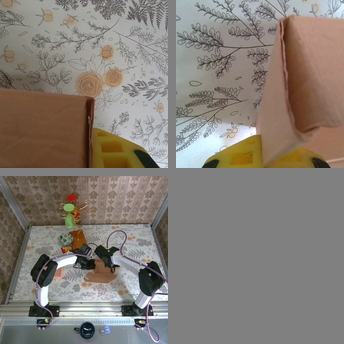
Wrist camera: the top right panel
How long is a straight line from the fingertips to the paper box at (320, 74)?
Around 6 centimeters

